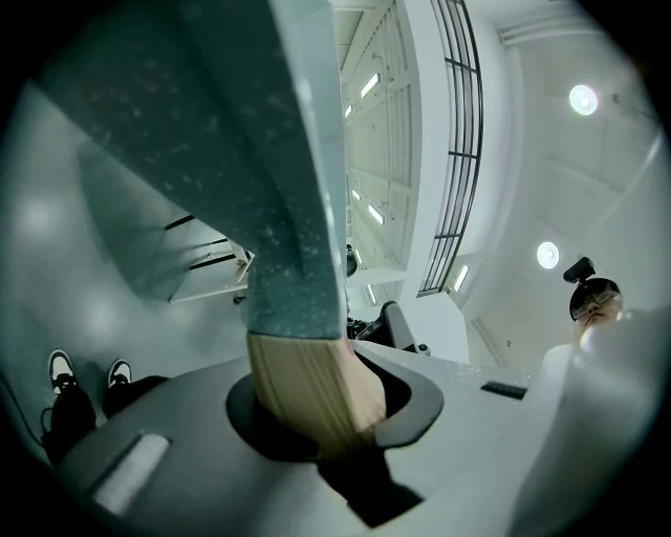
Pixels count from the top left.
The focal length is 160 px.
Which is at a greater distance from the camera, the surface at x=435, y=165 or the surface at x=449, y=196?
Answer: the surface at x=449, y=196
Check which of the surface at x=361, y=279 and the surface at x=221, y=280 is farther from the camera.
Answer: the surface at x=361, y=279
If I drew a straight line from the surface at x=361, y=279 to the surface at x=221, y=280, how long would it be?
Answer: 2.52 meters
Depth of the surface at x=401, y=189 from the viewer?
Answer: 2.84 meters
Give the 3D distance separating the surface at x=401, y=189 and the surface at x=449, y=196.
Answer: 0.94 meters
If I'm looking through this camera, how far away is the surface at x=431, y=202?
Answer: 2.14 meters
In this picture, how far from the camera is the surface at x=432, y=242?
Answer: 2.58 meters
